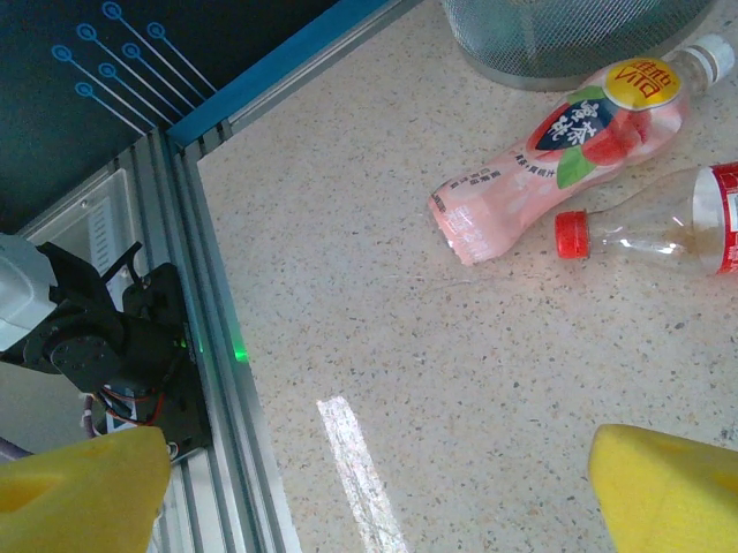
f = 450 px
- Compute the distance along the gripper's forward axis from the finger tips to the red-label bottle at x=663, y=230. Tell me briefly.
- Roughly 17.2 cm.
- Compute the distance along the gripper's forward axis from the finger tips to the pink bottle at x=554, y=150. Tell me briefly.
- Roughly 22.1 cm.
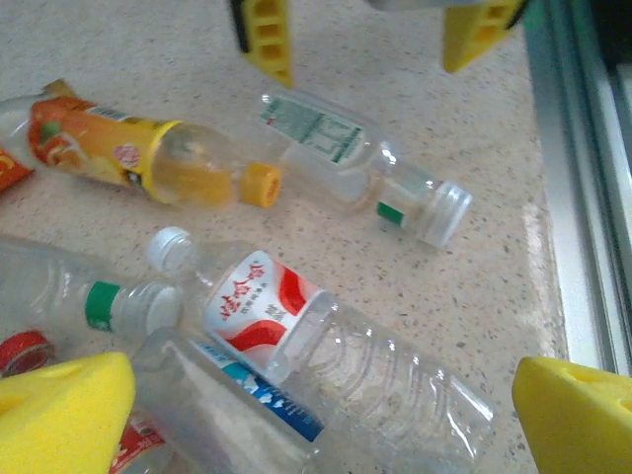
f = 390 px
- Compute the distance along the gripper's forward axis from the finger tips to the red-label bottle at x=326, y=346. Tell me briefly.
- Roughly 8.6 cm.
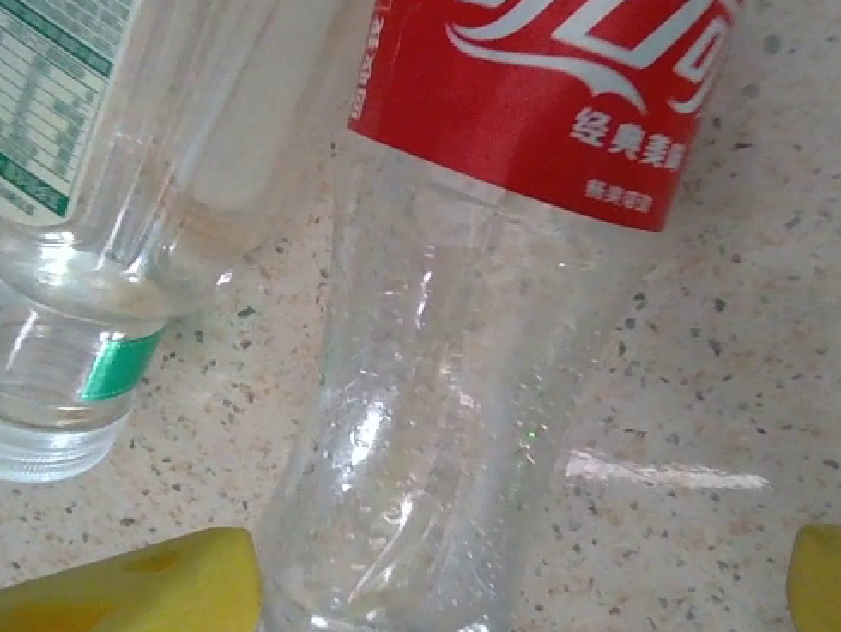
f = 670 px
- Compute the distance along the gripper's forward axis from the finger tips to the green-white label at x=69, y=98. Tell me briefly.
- Roughly 5.4 cm.
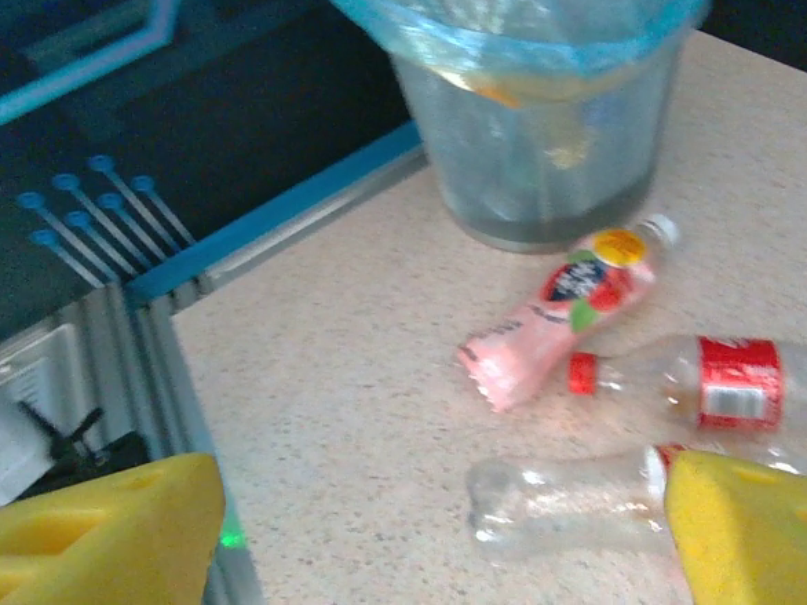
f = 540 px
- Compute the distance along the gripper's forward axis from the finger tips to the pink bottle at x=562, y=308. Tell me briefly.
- Roughly 27.3 cm.
